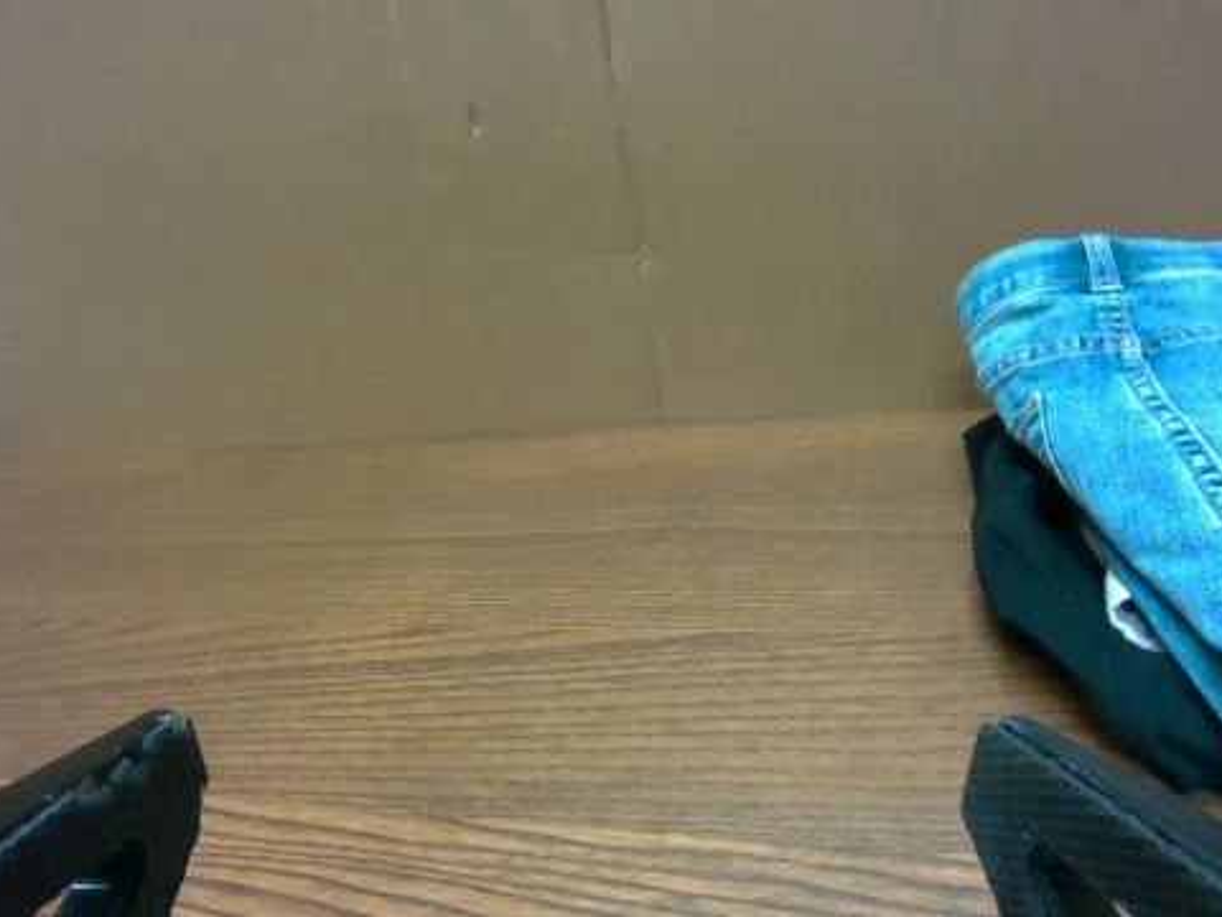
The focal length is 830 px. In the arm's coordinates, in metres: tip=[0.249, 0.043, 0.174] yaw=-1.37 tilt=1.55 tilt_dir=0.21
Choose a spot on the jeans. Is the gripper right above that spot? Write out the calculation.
Jeans: pixel (1192, 360)
Where the gripper would land: below the image
Error right in the image: about 0.251 m
Error up in the image: about 0.268 m
Image right, in the arm's axes = (cos(yaw), sin(yaw)) = (cos(-1.37), sin(-1.37)) = (0.199, -0.980)
Image up, in the arm's axes = (-sin(yaw), cos(yaw)) = (0.980, 0.199)
Move = error right * image right + error up * image up = 0.251 * (0.199, -0.980) + 0.268 * (0.980, 0.199) = (0.313, -0.193) m
Goal = tip + move = (0.249, 0.043) + (0.313, -0.193) = (0.562, -0.150) m
Length of the move = sqrt(0.313^2 + (-0.193)^2) = 0.368 m
Lined up (within 0.02 m)? 0.368 >= 0.02, so no
